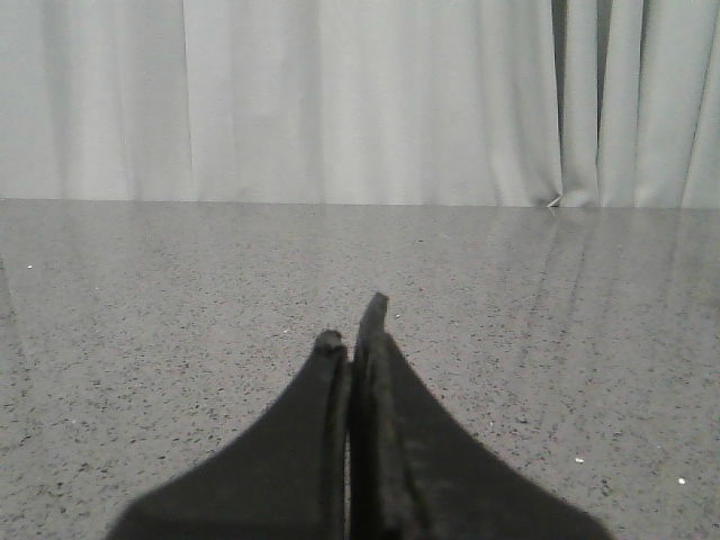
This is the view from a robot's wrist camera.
Query: What's the camera's distance to the surface at <326, 437>? Measure in cm. Leave out the unit.
Result: 7.5
Query: What's the depth of the surface at <342, 421> in this frame? Measure in cm. Leave out the unit.
Result: 9.1
Query: Is the surface at <429, 294> nearer to the camera than the surface at <147, 133>, or the other way round?
Result: surface at <429, 294>
Query: does the surface at <208, 352> sit further than 80 centimeters away from the lens
Result: No
